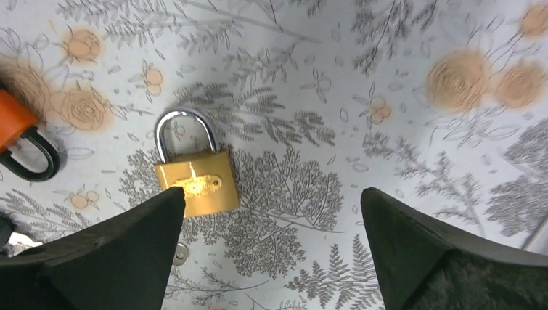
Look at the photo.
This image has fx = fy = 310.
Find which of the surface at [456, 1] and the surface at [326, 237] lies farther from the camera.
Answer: The surface at [326, 237]
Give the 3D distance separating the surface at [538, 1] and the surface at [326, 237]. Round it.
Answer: 20 cm
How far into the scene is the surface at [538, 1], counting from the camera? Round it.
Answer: 18 cm
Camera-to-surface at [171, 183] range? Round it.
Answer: 20 cm
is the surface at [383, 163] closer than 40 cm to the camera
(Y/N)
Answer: Y
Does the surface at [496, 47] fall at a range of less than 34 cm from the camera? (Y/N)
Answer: Y
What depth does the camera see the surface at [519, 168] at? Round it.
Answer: 22 cm
